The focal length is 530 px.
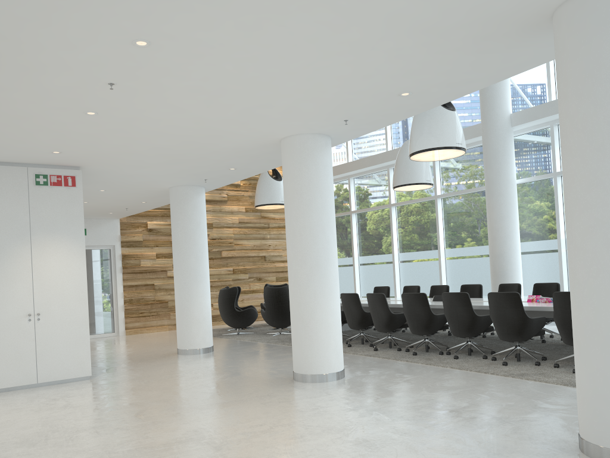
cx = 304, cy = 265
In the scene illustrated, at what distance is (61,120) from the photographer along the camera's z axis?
5557 mm

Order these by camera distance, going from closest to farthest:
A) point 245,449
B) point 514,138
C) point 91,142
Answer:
point 245,449 → point 91,142 → point 514,138

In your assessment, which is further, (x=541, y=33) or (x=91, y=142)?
(x=91, y=142)

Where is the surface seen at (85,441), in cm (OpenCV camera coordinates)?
(-191, 153, 460)

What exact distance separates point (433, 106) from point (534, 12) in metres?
2.05

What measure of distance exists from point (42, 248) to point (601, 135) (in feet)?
22.6

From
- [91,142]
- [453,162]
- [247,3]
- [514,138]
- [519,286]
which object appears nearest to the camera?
[247,3]

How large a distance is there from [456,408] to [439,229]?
30.1ft

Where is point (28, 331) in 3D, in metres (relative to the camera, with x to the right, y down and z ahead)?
(-3.79, 0.91, 7.24)

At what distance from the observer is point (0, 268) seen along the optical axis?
7093mm

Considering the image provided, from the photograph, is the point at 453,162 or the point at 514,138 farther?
the point at 453,162

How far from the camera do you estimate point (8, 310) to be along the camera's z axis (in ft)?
23.4

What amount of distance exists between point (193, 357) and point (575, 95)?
292 inches

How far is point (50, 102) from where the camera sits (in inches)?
196

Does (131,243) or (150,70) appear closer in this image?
(150,70)

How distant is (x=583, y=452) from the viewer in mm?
3658

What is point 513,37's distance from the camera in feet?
13.6

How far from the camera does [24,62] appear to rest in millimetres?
4081

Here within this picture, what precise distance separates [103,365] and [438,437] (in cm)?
649

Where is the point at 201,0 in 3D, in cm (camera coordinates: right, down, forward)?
(-65, -167, 333)

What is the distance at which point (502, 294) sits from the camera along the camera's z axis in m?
6.90

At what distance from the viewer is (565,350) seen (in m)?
7.79

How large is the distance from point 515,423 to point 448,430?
1.94ft
